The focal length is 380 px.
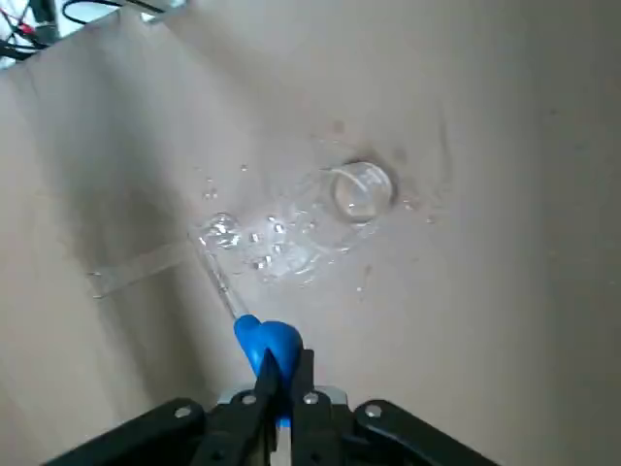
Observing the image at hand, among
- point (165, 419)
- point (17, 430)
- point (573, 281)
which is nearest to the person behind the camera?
point (165, 419)

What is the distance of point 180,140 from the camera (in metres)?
0.600

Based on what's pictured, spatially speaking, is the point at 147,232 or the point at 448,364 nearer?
the point at 448,364

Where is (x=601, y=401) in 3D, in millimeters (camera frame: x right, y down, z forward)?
(361, 208, 466)

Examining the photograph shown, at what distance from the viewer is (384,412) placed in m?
0.100

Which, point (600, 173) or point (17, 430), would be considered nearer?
point (600, 173)

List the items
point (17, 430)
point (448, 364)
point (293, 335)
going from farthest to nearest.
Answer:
point (17, 430) → point (448, 364) → point (293, 335)

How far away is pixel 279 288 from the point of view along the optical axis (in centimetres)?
60.2

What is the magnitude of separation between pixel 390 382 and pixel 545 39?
48.5 centimetres

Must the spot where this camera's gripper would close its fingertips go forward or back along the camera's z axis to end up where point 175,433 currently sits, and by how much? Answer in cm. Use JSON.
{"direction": "back", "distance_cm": 6.0}

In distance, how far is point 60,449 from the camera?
0.996 m

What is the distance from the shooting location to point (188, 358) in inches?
28.49

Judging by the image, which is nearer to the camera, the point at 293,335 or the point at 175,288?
the point at 293,335

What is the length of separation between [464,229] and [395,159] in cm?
12.4

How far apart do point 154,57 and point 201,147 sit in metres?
0.155

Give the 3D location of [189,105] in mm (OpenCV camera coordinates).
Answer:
(-188, -200, 577)

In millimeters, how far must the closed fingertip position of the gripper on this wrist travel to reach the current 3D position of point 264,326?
20

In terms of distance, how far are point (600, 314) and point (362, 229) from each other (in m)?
0.301

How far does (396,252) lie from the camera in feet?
1.690

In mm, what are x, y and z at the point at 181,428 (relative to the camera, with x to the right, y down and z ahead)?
(-34, 50, 97)

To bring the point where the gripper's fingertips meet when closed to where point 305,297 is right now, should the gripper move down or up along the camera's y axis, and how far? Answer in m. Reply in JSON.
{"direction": "down", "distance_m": 0.044}

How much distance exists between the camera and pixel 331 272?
0.560 meters

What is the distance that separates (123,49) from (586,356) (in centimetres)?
79.2

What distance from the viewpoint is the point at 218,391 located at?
28.18 inches

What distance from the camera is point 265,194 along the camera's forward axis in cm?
56.8

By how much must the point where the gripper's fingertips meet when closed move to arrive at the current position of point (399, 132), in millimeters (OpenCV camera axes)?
(119, -183, 317)

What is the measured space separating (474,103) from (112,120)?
57.4 cm
